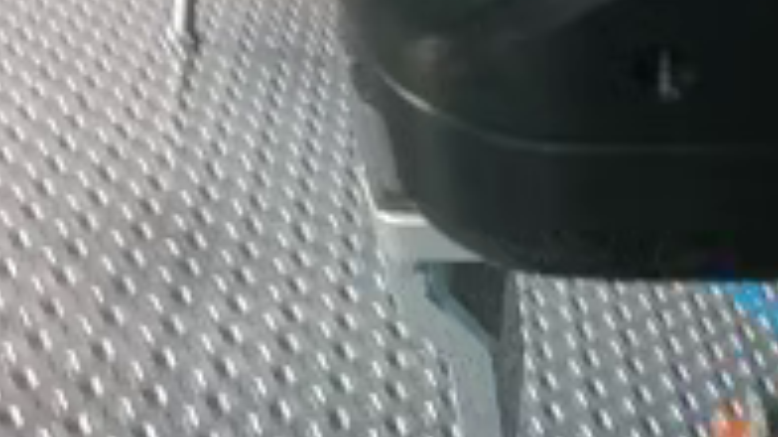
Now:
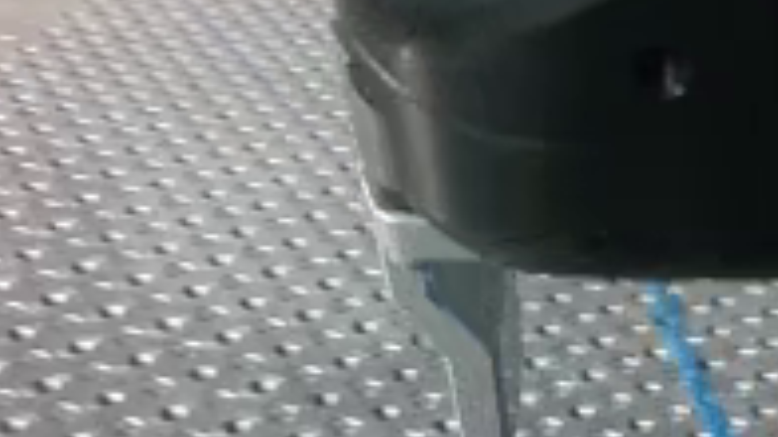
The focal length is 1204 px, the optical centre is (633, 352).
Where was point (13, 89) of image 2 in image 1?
out of view
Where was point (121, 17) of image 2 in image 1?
out of view
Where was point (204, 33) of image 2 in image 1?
out of view
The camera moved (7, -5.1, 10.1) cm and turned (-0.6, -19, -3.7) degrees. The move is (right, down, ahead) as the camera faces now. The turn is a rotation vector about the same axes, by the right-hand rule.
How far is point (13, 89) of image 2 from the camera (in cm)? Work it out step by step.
Same point in image 1: out of view, so can't triangulate
Estimated depth ≈ 51.1 cm
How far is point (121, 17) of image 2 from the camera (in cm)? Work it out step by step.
Same point in image 1: out of view, so can't triangulate
Estimated depth ≈ 57.7 cm
